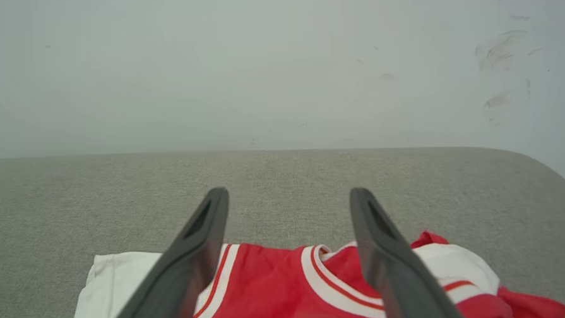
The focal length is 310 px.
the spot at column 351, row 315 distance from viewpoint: 7 in
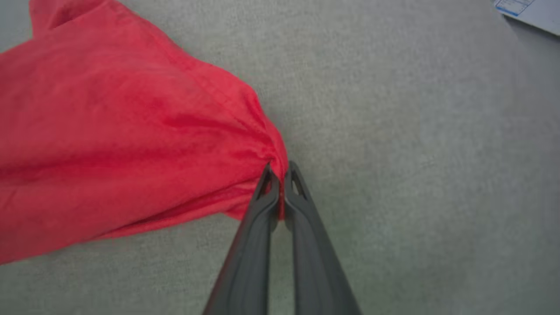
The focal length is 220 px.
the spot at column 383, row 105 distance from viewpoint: 6 in
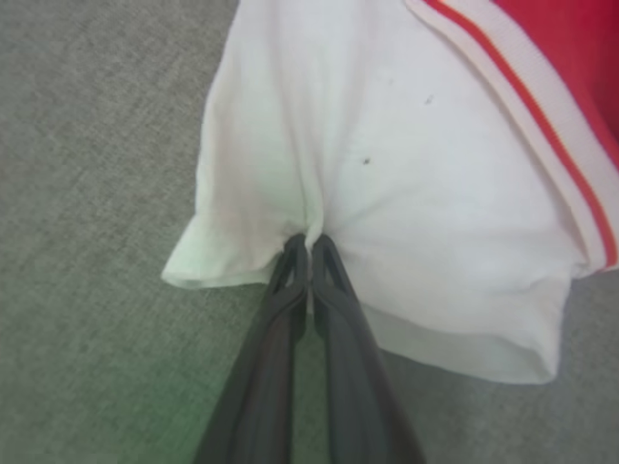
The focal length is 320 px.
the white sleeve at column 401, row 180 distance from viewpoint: 4 in
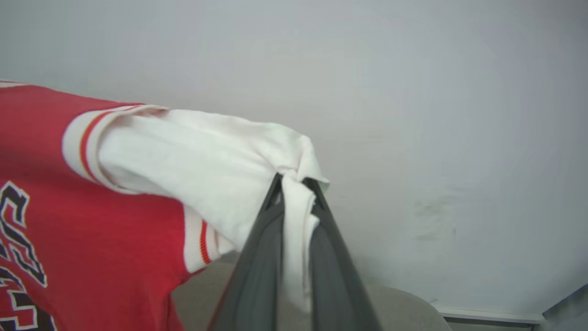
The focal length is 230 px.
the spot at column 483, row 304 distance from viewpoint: 22 in
